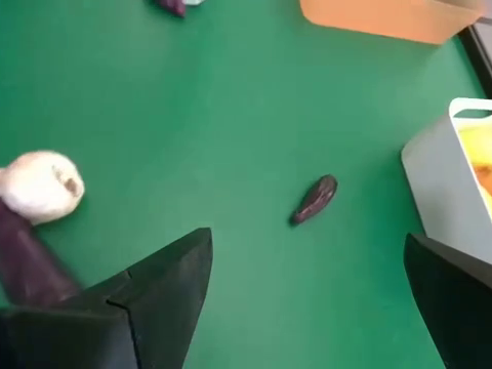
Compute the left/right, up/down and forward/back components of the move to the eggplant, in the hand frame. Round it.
17 cm left, 5 cm down, 7 cm forward
